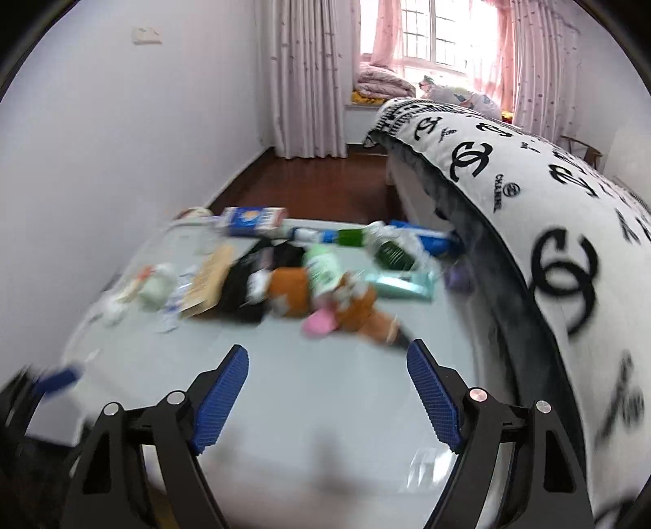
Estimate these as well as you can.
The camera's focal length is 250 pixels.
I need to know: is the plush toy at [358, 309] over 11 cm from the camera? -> yes
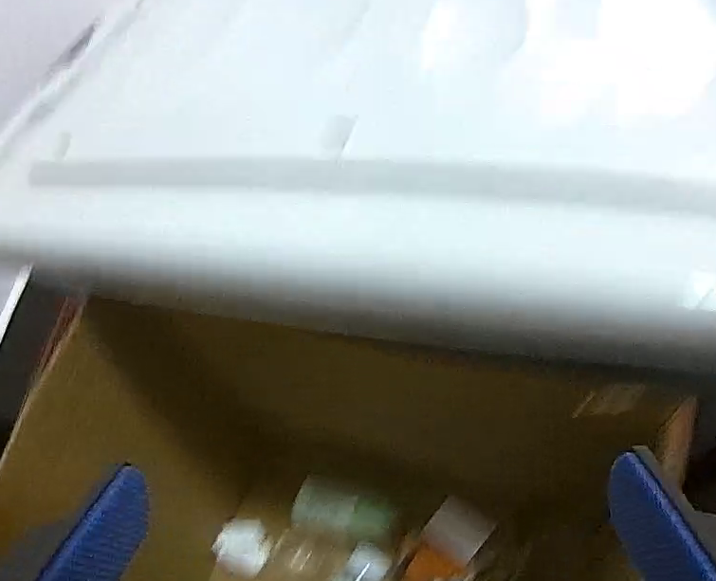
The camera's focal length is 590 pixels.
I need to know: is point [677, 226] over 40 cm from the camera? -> no
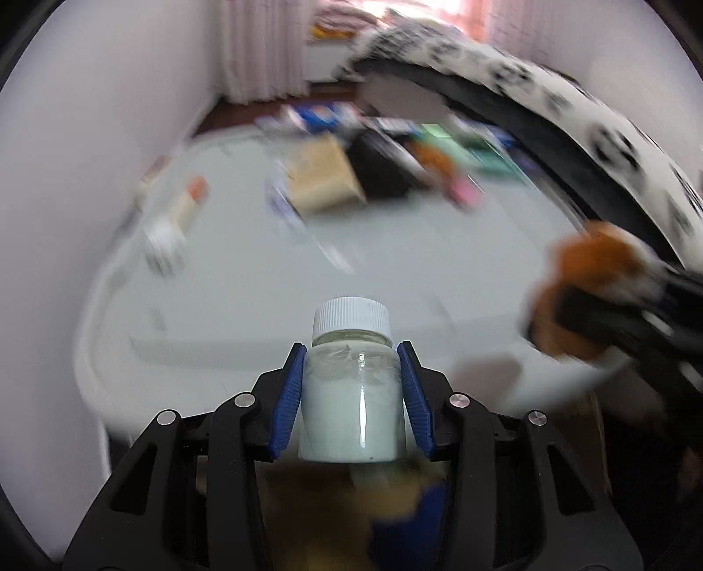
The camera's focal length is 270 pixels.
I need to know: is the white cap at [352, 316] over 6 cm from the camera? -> yes
